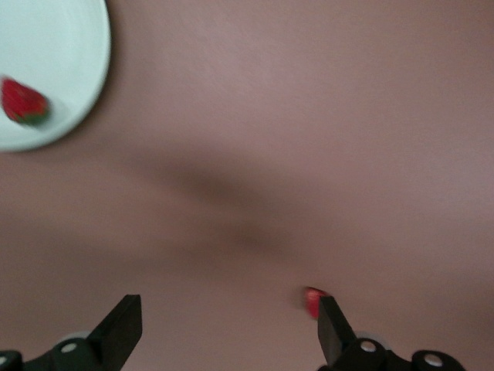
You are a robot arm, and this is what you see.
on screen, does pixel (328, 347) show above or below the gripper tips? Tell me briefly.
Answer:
In the photo, pixel (328, 347) is below the gripper tips.
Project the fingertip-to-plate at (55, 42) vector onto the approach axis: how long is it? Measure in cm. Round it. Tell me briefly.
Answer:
The plate at (55, 42) is 11cm ahead.
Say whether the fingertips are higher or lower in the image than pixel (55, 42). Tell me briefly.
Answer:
The fingertips are lower in the image.
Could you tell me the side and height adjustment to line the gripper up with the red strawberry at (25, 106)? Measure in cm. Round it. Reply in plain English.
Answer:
Needs 17cm left and 12cm up to point at the red strawberry at (25, 106).
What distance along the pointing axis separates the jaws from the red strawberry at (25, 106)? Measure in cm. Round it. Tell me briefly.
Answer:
Approximately 9cm.
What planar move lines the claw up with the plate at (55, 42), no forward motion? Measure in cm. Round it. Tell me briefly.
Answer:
The move is 16cm left and 18cm up.
